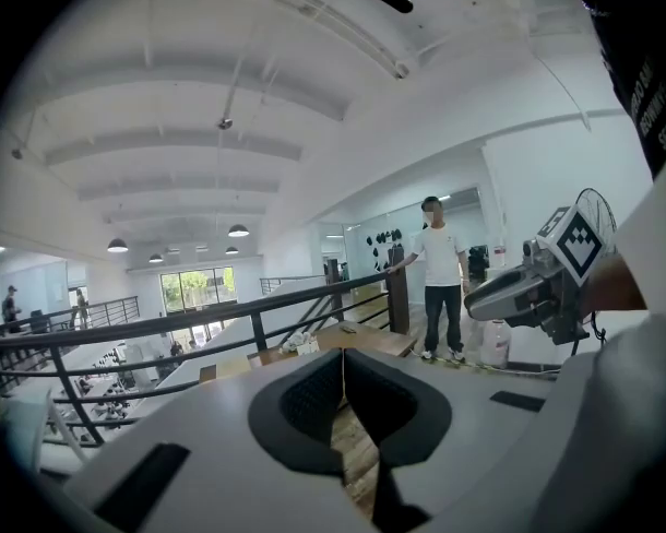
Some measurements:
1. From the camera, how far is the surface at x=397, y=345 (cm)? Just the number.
74.0
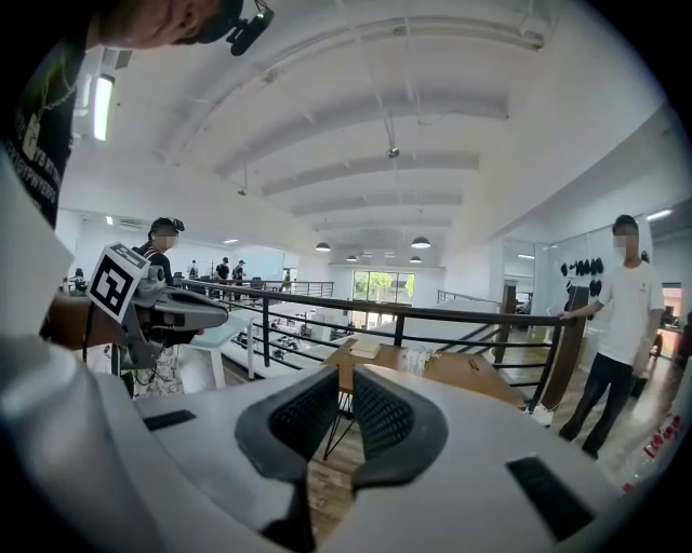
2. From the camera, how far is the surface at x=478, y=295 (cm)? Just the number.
327.0
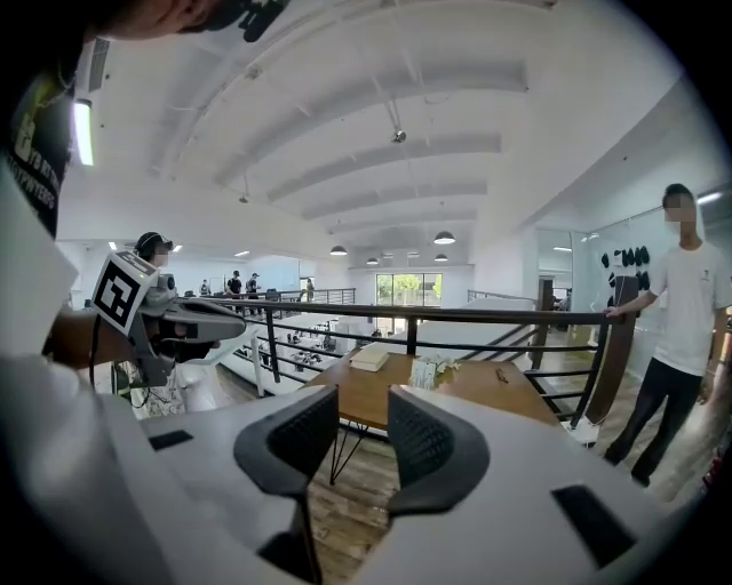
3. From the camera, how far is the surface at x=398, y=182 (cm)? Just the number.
378.2
